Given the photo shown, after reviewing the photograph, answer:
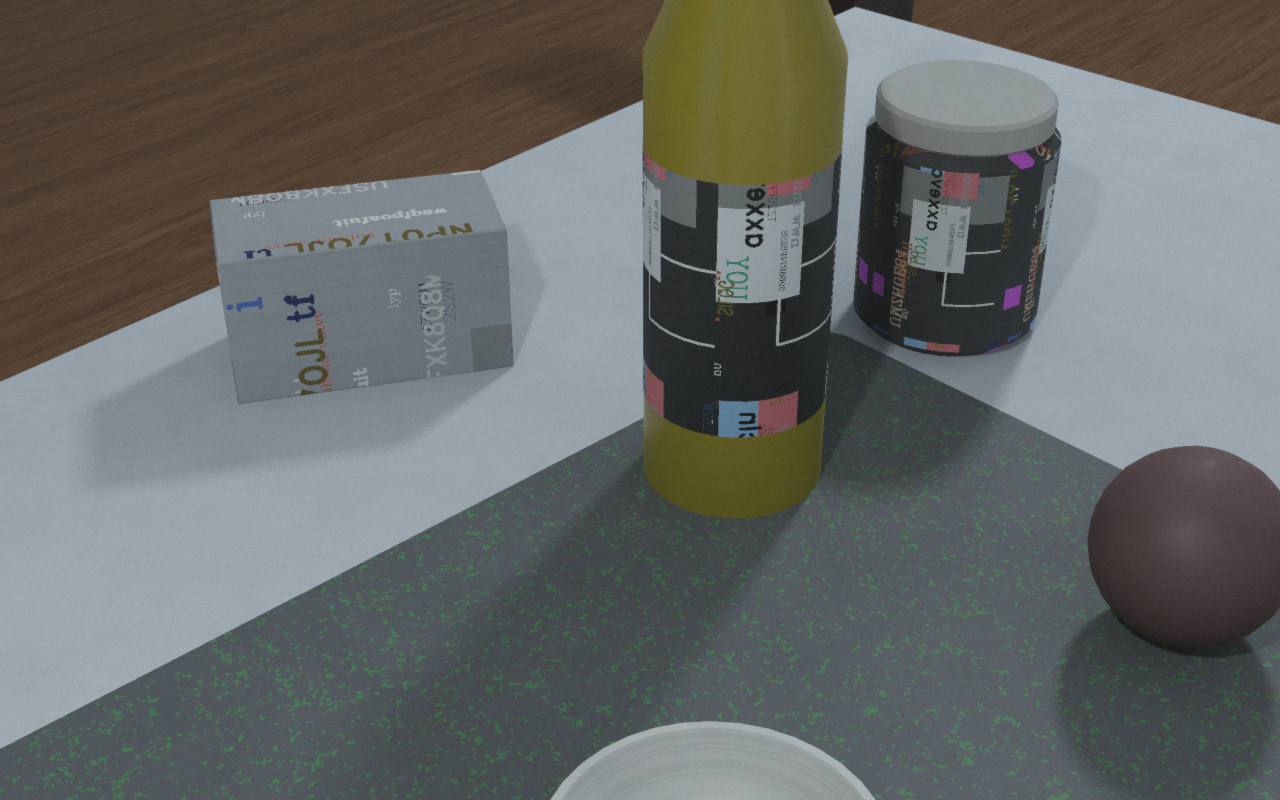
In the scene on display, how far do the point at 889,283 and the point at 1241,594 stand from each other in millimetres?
257

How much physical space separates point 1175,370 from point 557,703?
35.9cm

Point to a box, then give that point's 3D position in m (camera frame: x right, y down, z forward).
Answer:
[363,284], at (-0.123, -0.051, 0.753)

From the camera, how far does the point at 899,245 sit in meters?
0.778

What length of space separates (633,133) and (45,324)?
132.6 centimetres

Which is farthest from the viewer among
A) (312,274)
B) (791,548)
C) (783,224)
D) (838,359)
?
(838,359)

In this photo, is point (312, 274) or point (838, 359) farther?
point (838, 359)

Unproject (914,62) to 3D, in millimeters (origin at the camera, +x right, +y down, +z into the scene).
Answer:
(181, -223, 1120)

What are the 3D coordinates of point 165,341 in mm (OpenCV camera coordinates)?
(-229, -28, 817)

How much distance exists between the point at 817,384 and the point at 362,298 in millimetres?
213

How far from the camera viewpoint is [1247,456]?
0.732 meters

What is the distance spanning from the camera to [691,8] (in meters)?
0.598

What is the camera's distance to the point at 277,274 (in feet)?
2.427

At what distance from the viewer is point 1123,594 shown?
602 mm

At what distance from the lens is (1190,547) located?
0.583m

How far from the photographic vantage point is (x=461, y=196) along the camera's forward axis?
0.785m

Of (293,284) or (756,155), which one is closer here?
(756,155)

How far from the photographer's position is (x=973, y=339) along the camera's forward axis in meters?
0.792
